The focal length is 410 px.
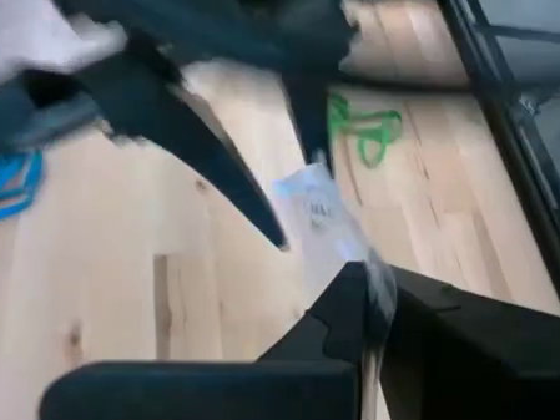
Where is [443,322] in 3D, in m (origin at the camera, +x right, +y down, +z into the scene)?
(0.025, 0.017, 0.059)

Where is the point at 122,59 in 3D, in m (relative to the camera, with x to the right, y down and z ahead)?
(-0.053, -0.051, 0.143)

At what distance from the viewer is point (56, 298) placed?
0.294 m

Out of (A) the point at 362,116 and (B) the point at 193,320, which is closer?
(B) the point at 193,320

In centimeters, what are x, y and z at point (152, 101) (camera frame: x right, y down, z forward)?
(-4.3, -3.7, 14.4)

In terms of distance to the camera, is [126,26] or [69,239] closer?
[126,26]

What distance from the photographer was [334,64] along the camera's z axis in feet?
0.474

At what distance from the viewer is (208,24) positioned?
129 millimetres

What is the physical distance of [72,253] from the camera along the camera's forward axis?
309 mm

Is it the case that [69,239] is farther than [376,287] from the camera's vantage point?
Yes

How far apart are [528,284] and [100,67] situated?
0.389 m

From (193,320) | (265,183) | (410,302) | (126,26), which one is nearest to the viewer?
(410,302)

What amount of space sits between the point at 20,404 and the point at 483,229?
39.0 centimetres

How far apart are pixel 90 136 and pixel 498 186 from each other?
0.393 m

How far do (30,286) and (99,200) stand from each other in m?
0.075

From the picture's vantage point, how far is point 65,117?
14.4cm

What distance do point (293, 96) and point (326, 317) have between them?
9.8cm

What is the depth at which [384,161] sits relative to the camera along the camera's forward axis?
393mm

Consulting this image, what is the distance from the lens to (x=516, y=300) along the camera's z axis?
353mm

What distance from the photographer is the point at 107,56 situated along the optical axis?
14.4 cm

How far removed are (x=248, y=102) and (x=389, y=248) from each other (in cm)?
19.2

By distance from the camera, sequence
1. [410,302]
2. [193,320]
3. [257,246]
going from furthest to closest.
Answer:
[257,246] > [193,320] > [410,302]

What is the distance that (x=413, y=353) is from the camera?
5.9cm
